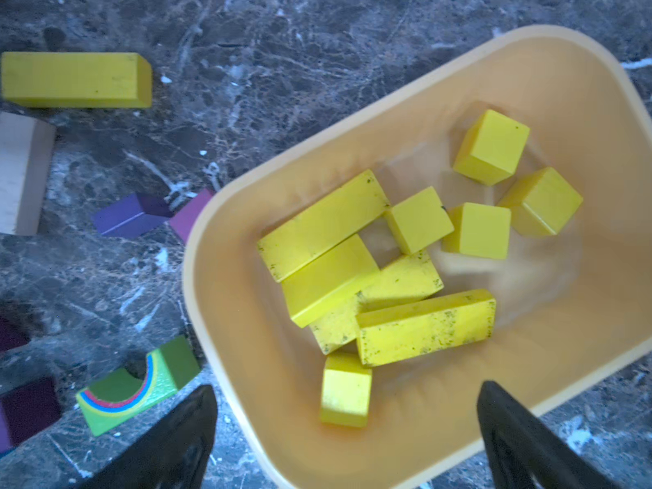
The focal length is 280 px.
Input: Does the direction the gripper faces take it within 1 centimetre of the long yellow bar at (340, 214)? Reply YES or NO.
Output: NO
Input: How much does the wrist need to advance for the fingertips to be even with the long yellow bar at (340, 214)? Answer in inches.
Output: Around 4.3 inches to go.
